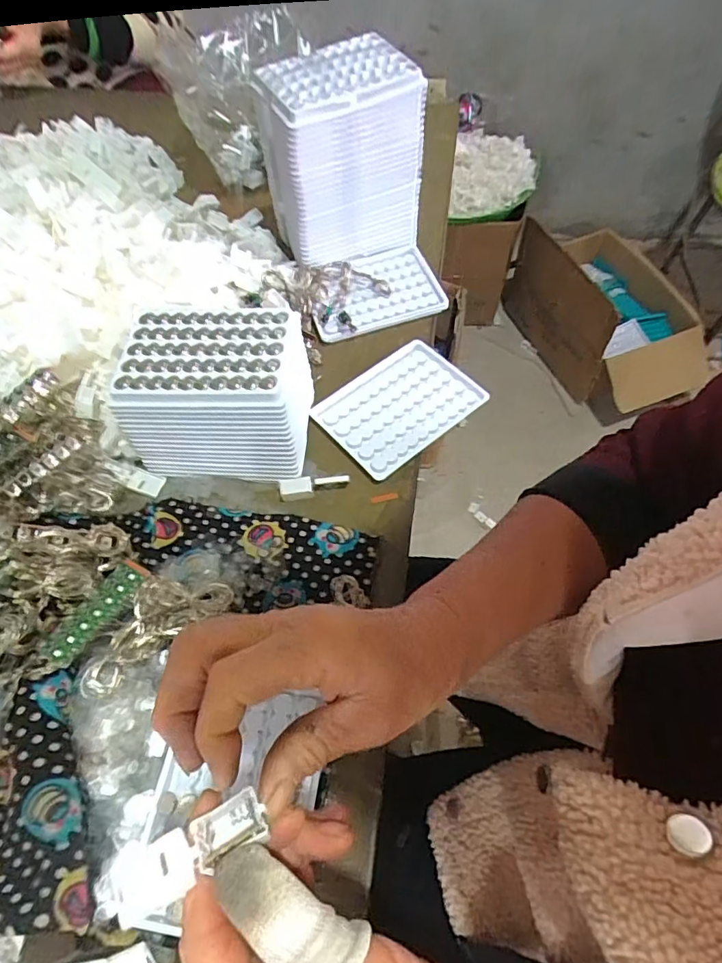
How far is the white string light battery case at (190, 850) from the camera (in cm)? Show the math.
Opposite edges: (114, 905), (265, 815)
True size ≈ 6.6 cm
Size in pixels = √((265 - 114)² + (905 - 815)²) = 176 px
Focal length ≈ 510 px
Distance = focal length · true size / size in pixels = 510 · 6.6 / 176 = 19.1 cm
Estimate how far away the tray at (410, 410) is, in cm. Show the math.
Opposite edges: (343, 450), (456, 367)
True size ≈ 12.4 cm
Size in pixels = √((456 - 343)² + (450 - 367)²) = 140 px
Distance = focal length · true size / size in pixels = 510 · 12.4 / 140 = 45.2 cm
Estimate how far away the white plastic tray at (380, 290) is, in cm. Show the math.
Opposite edges: (313, 317), (439, 282)
True size ≈ 13.2 cm
Size in pixels = √((439 - 313)² + (317 - 282)²) = 131 px
Distance = focal length · true size / size in pixels = 510 · 13.2 / 131 = 51.4 cm
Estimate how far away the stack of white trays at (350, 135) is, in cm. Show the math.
Opposite edges: (341, 40), (341, 262)
True size ≈ 21.9 cm
Size in pixels = 262 - 40 = 222 px
Distance = focal length · true size / size in pixels = 510 · 21.9 / 222 = 50.3 cm
